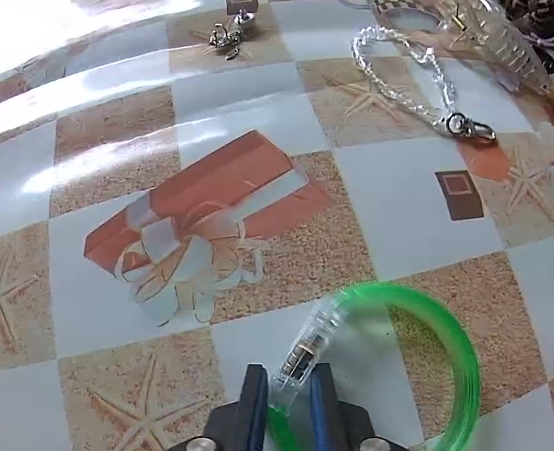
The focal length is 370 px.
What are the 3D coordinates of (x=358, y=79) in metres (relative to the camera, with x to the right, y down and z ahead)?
(0.043, -0.079, 0.188)

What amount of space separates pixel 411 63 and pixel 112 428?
23.6 cm

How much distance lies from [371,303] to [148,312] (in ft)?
0.280

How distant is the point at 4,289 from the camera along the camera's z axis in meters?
0.136

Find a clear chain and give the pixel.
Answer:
(412,77)

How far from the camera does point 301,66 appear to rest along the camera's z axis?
190mm

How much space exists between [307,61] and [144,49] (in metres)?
0.096

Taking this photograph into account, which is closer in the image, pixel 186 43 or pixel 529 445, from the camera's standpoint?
pixel 529 445

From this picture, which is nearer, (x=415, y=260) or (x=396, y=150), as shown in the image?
(x=415, y=260)

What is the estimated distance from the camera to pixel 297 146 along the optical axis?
0.167 metres

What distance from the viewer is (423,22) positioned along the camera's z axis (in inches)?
8.53

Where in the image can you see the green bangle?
[459,350]

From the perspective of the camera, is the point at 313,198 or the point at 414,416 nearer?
the point at 414,416

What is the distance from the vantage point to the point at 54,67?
19.5 cm

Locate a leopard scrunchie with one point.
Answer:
(540, 0)

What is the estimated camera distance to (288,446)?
0.368 feet

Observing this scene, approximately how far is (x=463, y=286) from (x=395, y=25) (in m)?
0.173

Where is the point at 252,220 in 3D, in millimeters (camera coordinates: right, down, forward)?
(-10, -2, 151)

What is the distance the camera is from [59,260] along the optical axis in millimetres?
142

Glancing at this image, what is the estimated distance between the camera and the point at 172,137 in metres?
0.169
